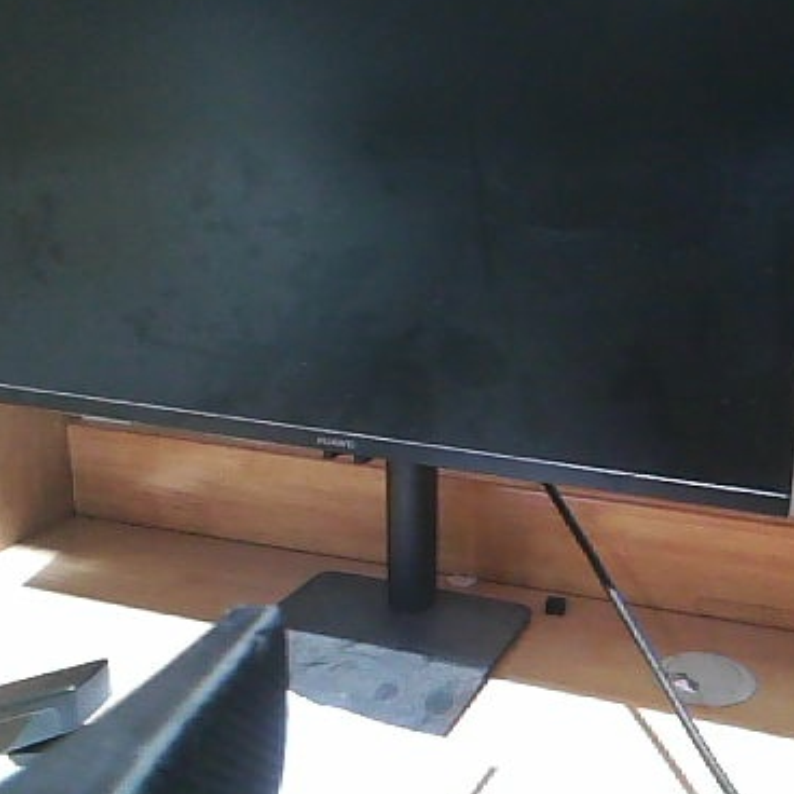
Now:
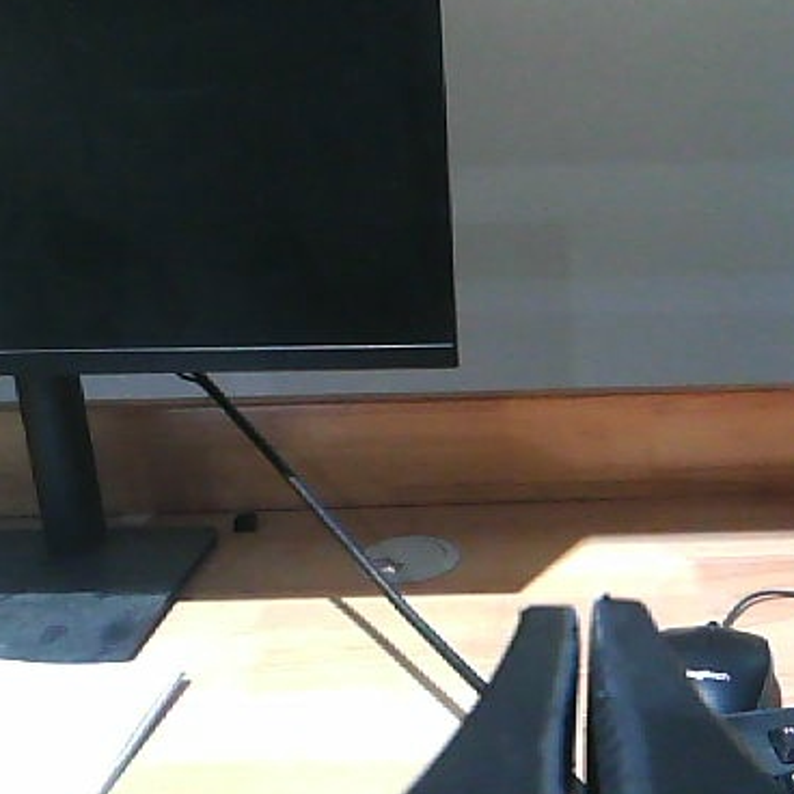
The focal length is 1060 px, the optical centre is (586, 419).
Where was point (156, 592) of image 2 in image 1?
[474, 666]
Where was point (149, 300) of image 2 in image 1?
[515, 413]
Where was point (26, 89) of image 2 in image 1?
[444, 218]
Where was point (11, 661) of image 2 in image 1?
[351, 714]
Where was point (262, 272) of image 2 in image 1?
[617, 402]
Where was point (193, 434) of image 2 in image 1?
[521, 514]
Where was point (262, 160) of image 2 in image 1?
[635, 301]
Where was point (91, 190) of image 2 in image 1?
[482, 311]
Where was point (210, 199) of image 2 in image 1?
[582, 330]
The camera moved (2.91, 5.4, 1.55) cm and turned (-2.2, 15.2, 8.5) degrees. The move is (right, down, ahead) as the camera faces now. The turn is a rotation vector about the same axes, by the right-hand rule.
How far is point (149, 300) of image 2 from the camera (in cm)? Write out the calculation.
Match in image 1: (515, 413)
Lens distortion: small
Corrected for the turn = (515, 413) rotated by (2.2, -15.2, -8.5) degrees = (218, 404)
Shift in y = 404 - 300 = 104 px
Pixels from centre = 404 - 419 = -15 px
Depth = (focal length · move down - pixels from centre · move ahead) / shift = (1060 · 5.4 - (-15) · 1.55) / 104 = (5724 - (-23.25)) / 104 = 5747.25 / 104 = 55.3 cm
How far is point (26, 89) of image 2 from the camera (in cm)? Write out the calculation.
Match in image 1: (444, 218)
Lens distortion: small
Corrected for the turn = (444, 218) rotated by (2.2, -15.2, -8.5) degrees = (103, 205)
Shift in y = 205 - 89 = 116 px
Pixels from centre = 205 - 419 = -214 px
Depth = (focal length · move down - pixels from centre · move ahead) / shift = (1060 · 5.4 - (-214) · 1.55) / 116 = (5724 - (-331.7)) / 116 = 6055.7 / 116 = 52.2 cm
